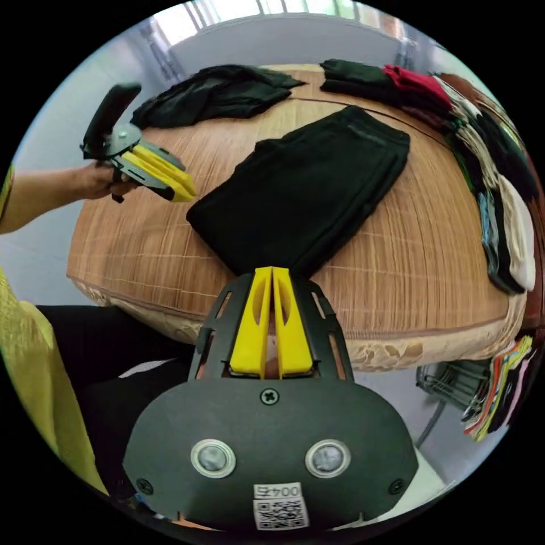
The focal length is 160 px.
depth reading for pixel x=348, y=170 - 26.7 cm.
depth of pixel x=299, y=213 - 25.9 cm.
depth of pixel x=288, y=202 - 26.4 cm.
